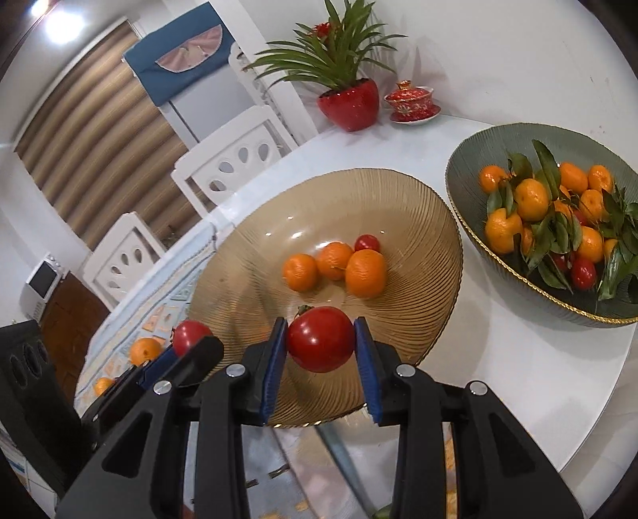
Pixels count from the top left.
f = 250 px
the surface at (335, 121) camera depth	54.1 centimetres.
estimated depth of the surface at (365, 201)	27.6 centimetres.
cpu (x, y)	Not in the image.
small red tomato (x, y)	(367, 242)
